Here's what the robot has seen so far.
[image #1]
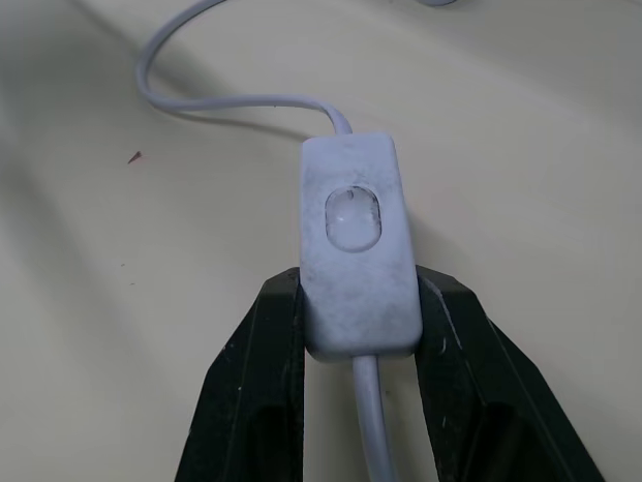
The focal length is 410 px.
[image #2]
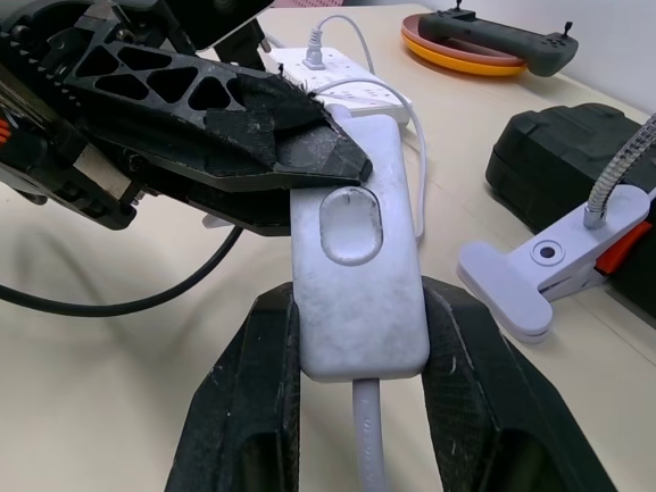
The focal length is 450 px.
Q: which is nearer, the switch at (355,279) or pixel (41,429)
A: The switch at (355,279).
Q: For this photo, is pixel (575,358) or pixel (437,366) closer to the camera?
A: Pixel (437,366).
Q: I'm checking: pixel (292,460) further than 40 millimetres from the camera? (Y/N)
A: Y.
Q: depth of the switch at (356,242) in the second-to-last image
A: 87 millimetres.
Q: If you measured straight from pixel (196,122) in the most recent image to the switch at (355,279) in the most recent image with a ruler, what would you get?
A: 43 millimetres.
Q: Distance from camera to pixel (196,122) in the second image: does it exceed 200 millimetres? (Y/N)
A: N.
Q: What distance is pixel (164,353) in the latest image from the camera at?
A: 208 millimetres.
